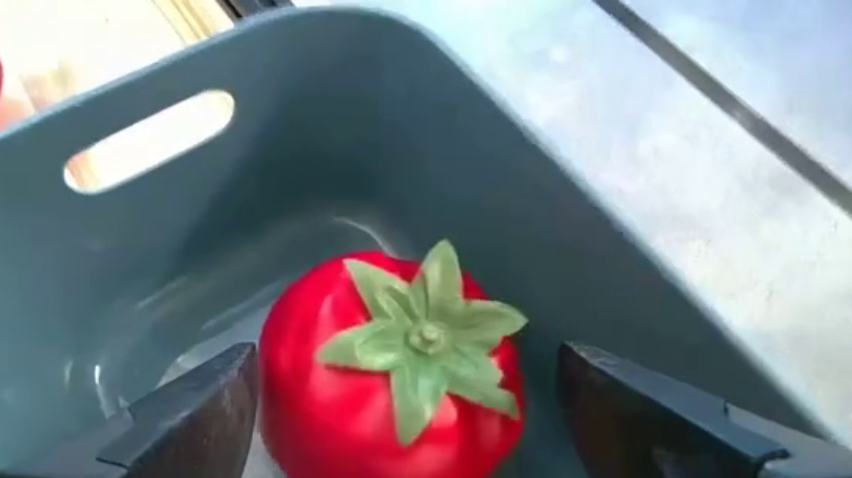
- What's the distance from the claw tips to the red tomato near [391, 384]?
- About 0.7 centimeters
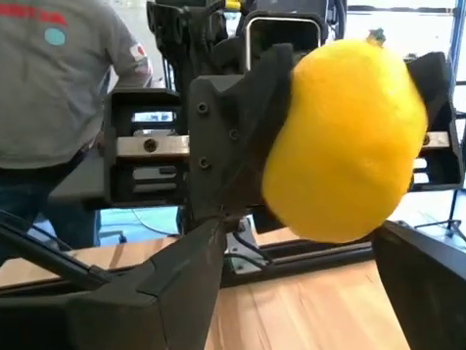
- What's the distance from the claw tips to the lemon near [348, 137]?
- About 4.1 centimeters
